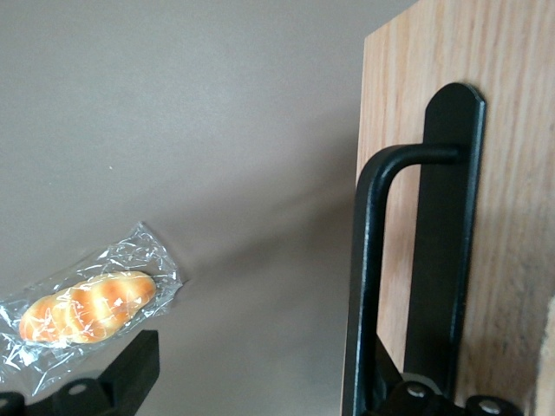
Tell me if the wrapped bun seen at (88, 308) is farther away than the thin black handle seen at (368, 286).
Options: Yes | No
Yes
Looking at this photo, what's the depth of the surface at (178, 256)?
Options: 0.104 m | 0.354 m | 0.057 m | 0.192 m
0.354 m
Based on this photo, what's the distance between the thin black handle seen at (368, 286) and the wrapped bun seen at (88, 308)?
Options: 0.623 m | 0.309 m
0.309 m
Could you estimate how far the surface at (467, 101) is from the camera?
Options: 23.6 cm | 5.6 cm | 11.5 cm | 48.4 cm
11.5 cm
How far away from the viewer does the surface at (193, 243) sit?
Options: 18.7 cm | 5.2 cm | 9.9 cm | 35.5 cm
35.5 cm
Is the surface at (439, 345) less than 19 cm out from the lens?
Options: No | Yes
Yes
